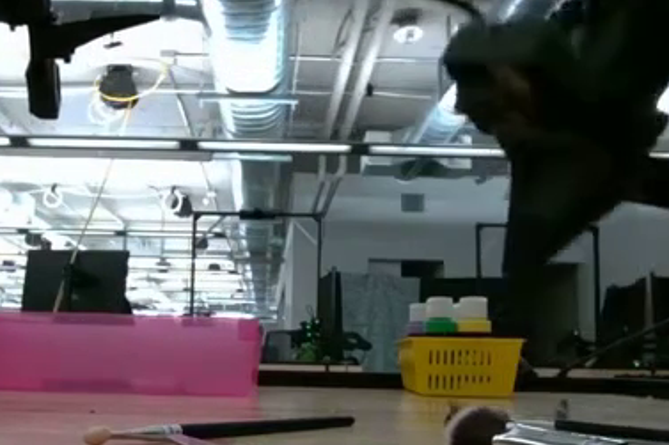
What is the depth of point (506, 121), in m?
0.365
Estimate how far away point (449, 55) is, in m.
0.268
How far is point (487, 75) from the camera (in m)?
0.257
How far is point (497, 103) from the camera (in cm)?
34.7
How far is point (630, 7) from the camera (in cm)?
27.7
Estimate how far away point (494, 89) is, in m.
0.331
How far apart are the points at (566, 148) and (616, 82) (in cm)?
3.7
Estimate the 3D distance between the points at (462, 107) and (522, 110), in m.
0.035
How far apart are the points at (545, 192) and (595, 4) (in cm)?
9.4
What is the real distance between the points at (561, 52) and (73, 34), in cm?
32.3
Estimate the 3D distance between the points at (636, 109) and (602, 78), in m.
0.022
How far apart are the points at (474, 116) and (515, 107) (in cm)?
2.6
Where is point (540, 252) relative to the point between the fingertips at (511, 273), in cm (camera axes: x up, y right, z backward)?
1.1, 1.0, 1.2
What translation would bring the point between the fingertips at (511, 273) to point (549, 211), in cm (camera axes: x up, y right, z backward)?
3.1, 0.9, 2.4
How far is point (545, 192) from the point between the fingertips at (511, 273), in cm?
4.7
